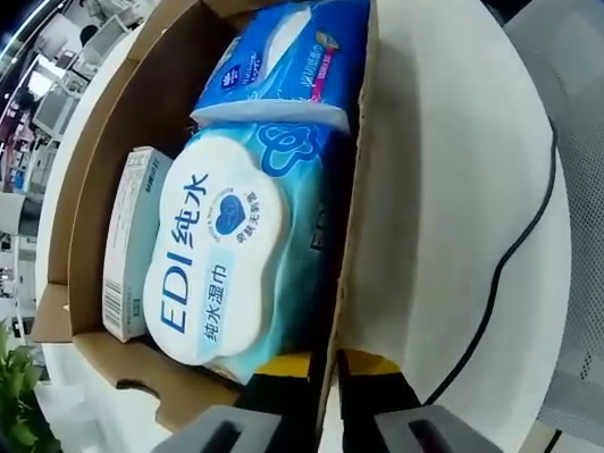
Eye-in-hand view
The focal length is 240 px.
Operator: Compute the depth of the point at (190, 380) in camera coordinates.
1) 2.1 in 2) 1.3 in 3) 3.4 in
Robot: 3) 3.4 in
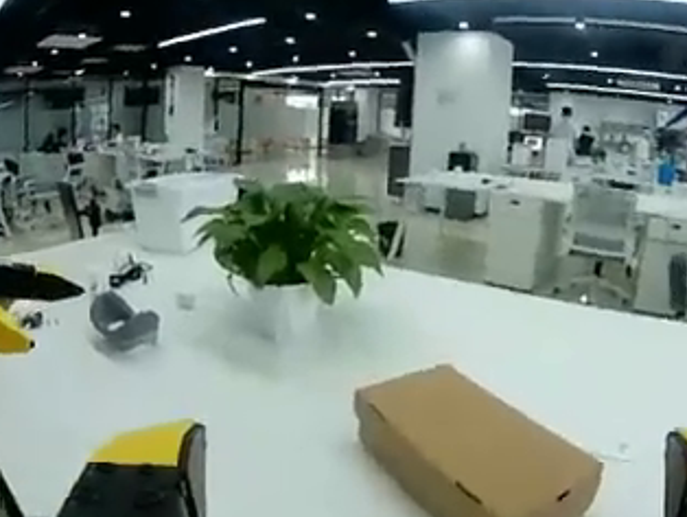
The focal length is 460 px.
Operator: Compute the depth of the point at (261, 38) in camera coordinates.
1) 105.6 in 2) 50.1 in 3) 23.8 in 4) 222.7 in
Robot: 4) 222.7 in
